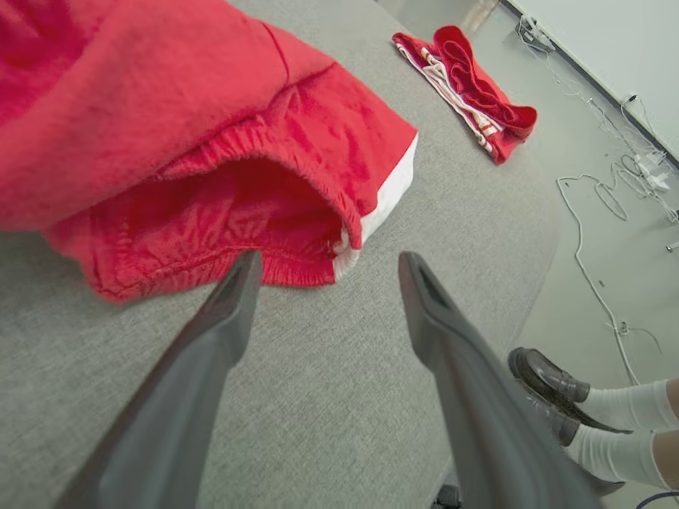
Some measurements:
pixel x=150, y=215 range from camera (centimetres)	11.6
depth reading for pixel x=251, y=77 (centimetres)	11.9
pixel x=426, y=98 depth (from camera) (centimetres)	36.4
